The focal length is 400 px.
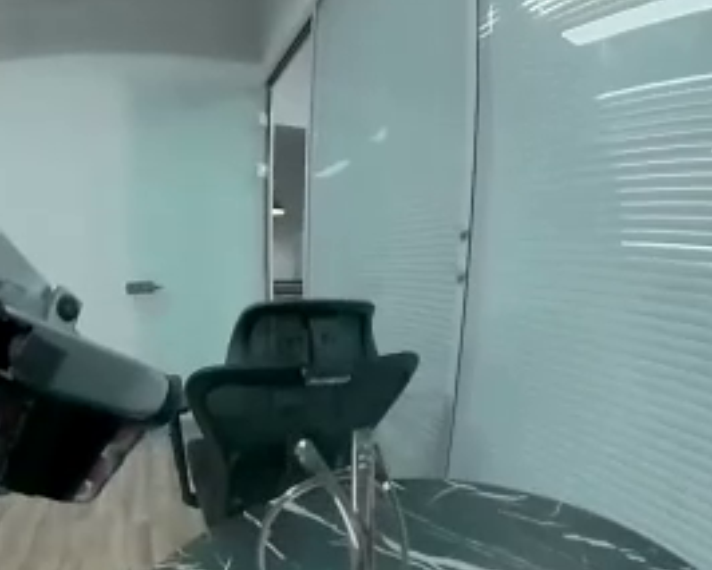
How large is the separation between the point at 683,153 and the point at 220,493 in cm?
119.1

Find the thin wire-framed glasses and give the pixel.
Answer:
(357, 499)

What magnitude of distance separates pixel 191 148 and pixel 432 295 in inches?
83.45

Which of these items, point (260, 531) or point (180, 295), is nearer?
point (260, 531)

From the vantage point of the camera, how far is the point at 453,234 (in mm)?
967

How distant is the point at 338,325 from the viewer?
0.792 metres

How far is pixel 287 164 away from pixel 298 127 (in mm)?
268

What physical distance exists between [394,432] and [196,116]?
234.8 cm

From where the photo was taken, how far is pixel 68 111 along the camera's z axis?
7.251 feet

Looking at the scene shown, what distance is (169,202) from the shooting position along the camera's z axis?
2.444 metres

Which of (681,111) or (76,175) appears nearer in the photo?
(681,111)

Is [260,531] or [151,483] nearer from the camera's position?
[260,531]

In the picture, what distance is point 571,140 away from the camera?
2.304 feet

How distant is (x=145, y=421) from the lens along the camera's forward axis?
165 millimetres

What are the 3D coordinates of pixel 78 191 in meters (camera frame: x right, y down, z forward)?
(-1.606, -0.640, 2.215)

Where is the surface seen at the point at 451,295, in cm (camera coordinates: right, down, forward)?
(22.4, 2.0, 96.4)

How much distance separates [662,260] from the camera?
536 millimetres

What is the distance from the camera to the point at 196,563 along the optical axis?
39.9 centimetres
